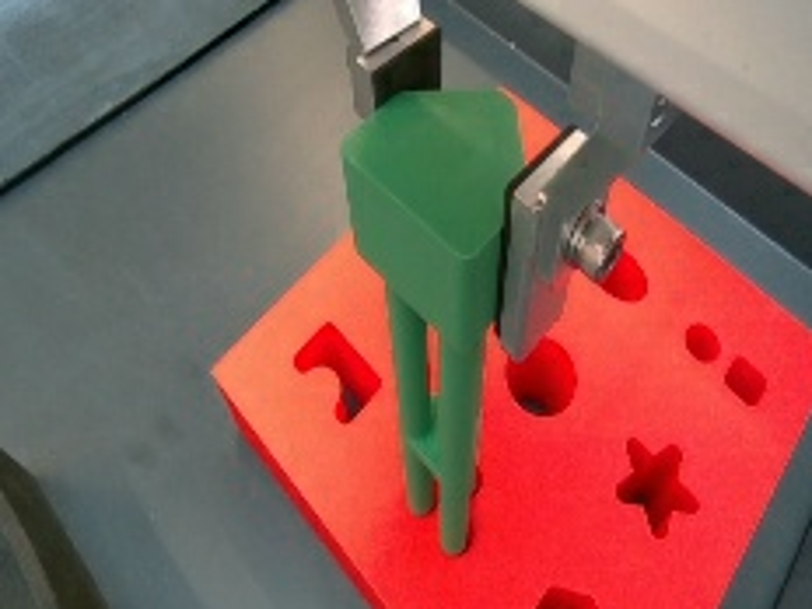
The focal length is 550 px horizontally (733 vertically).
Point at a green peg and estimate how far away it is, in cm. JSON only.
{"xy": [428, 176], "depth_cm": 12.9}
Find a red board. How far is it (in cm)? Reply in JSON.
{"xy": [673, 400], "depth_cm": 27.1}
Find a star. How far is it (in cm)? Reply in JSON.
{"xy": [656, 484], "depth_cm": 27.8}
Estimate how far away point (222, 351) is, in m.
0.336
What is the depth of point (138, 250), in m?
0.367
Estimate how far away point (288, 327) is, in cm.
28.4
